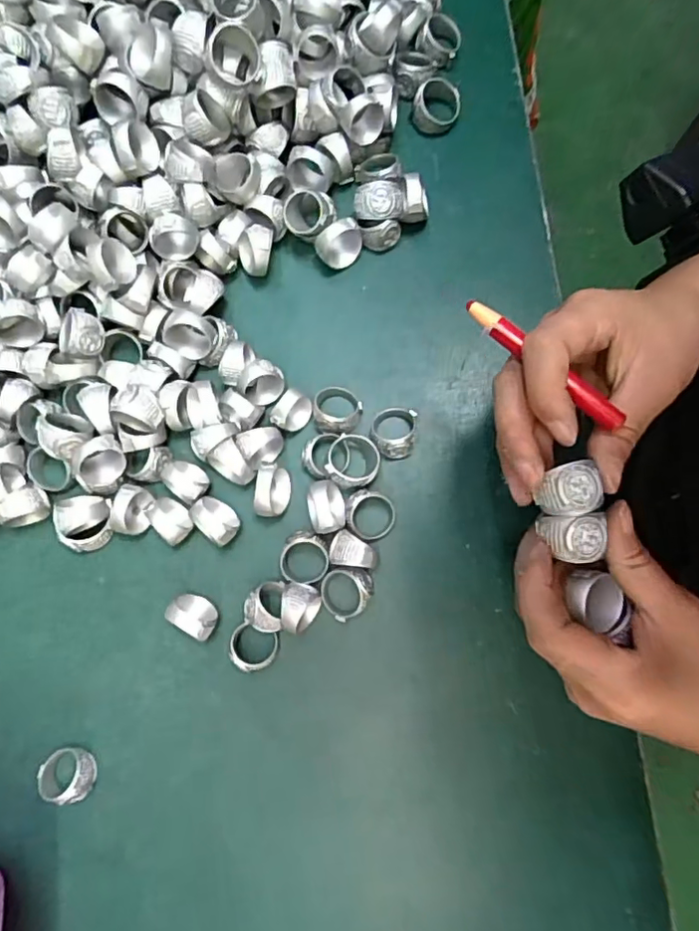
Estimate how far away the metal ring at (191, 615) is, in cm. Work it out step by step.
Edge pixels: (171, 601), (215, 630)
Real span across the view ≈ 2.6 cm
Apparent span = sqrt((215 - 171)^2 + (630 - 601)^2) = 53 px
Focal length ≈ 580 px
Depth = focal length * real span / apparent span = 580 * 2.6 / 53 = 28.5 cm
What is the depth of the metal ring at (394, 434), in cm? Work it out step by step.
Edge pixels: (394, 407), (394, 461)
Real span across the view ≈ 2.9 cm
Apparent span = 461 - 407 = 54 px
Depth = focal length * real span / apparent span = 580 * 2.9 / 54 = 31.1 cm
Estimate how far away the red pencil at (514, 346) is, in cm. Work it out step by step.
Edge pixels: (468, 302), (621, 427)
Real span across the view ≈ 7.7 cm
Apparent span = sqrt((621 - 468)^2 + (427 - 302)^2) = 198 px
Depth = focal length * real span / apparent span = 580 * 7.7 / 198 = 22.6 cm
